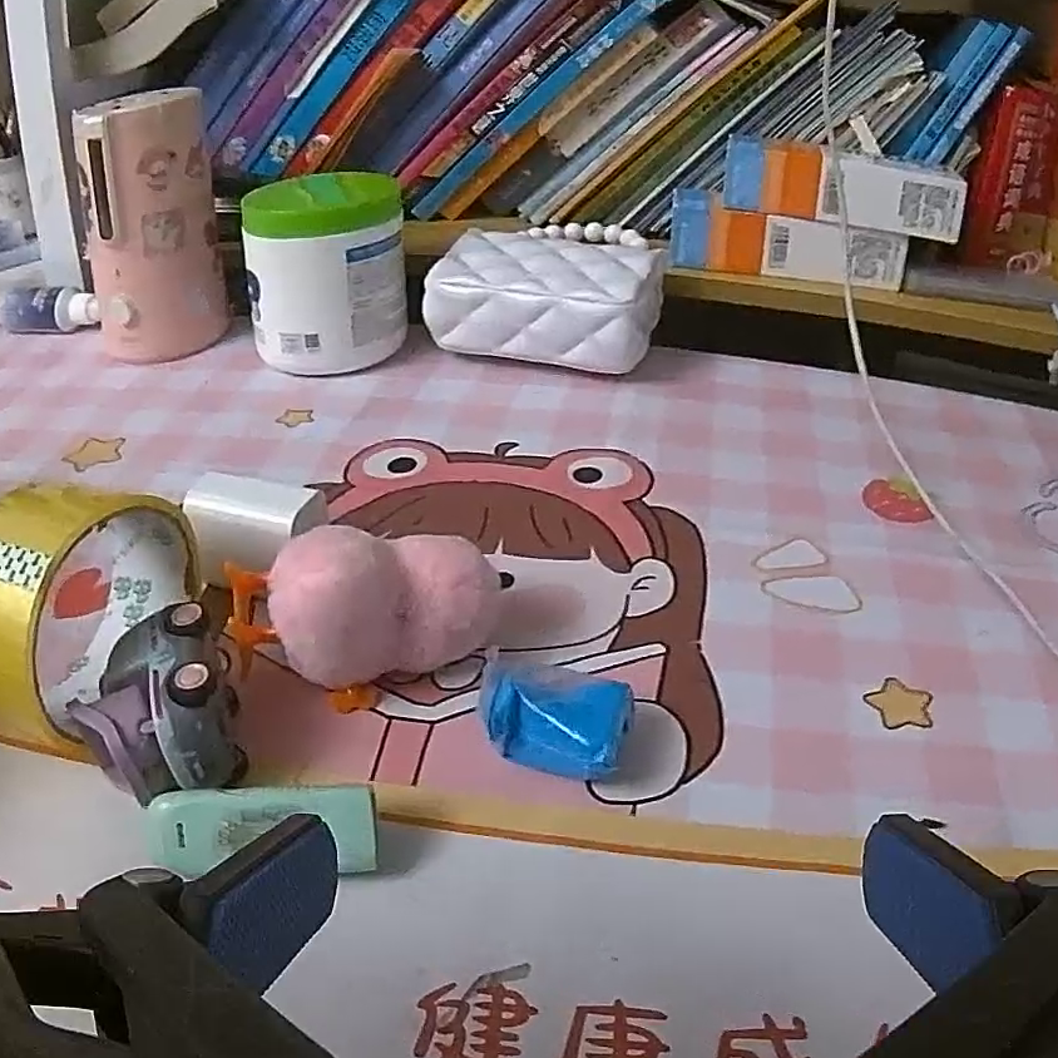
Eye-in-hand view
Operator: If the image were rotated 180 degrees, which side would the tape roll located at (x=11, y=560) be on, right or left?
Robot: Right.
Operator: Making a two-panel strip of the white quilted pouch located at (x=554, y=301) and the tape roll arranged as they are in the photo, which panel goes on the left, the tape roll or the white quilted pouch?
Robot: The tape roll.
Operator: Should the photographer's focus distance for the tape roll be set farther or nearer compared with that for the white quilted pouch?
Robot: Nearer.
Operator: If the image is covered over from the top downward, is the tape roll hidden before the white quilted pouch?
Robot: No.
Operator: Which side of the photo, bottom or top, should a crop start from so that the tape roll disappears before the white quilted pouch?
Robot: Bottom.
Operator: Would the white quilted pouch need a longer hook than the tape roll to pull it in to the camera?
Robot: Yes.
